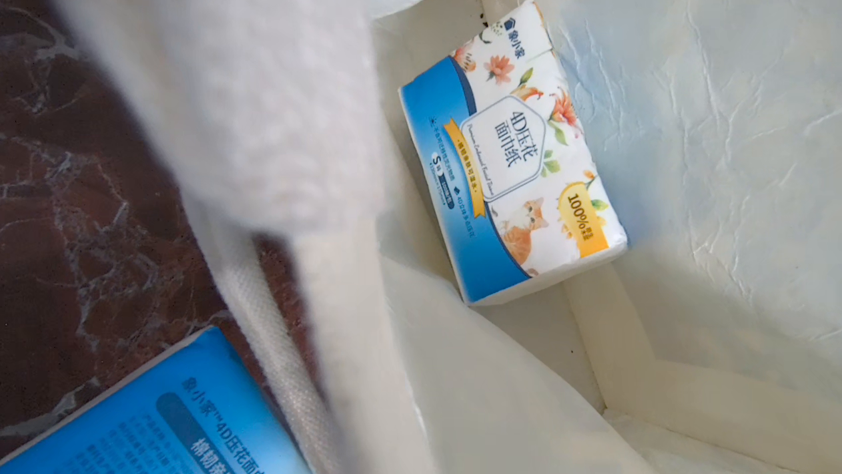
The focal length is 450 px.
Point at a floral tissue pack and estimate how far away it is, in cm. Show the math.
Pixel: (528, 219)
Endpoints: (428, 185), (580, 127)
Span in pixels = √((580 − 428)² + (185 − 127)²) = 163 px
Real span ≈ 8.7 cm
Depth = focal length × real span / span in pixels = 450 × 8.7 / 163 = 24.0 cm
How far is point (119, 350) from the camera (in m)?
0.208
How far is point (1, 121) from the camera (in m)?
0.193
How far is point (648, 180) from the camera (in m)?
0.244
